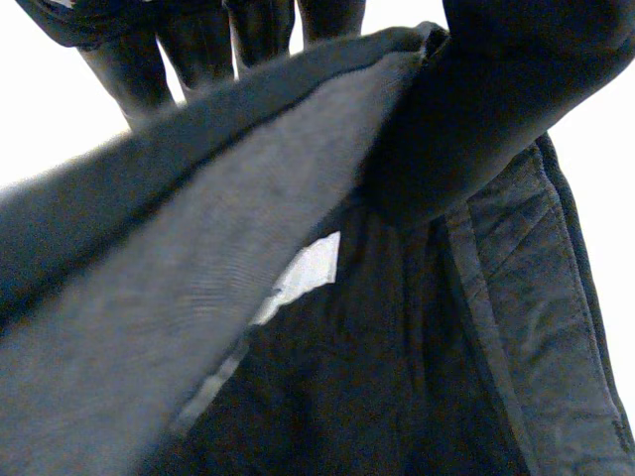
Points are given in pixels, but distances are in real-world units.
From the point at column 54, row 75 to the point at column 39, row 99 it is 1.8 in.
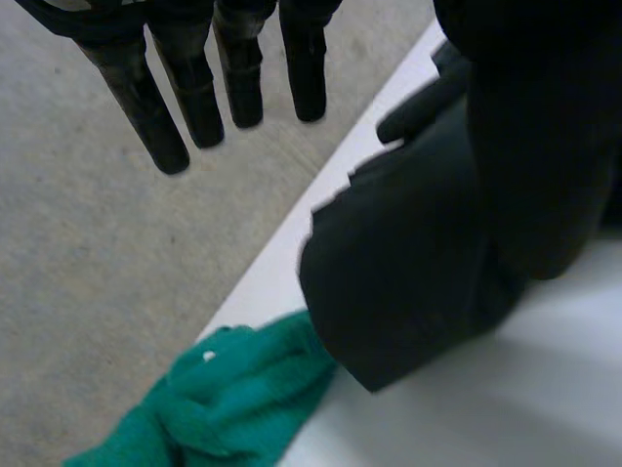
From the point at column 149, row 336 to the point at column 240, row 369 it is 11.6 in.
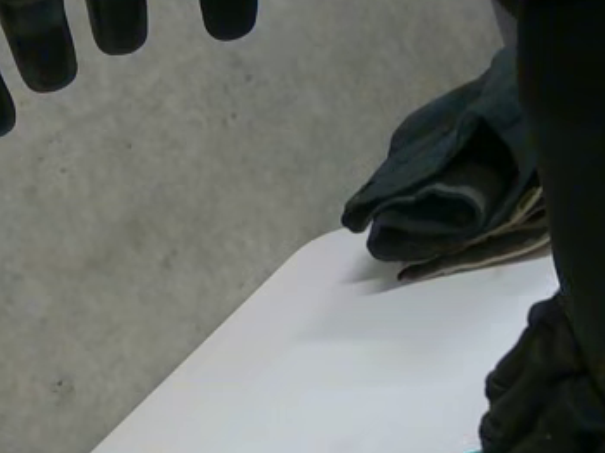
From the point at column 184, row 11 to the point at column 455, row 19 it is 30.4 in.
